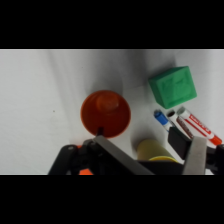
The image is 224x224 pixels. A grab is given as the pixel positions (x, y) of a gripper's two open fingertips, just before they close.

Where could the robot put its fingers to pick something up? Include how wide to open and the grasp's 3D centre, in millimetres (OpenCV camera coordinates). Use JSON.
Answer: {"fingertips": [[160, 109], [165, 65]], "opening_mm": 85, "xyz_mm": [98, -49, 235]}

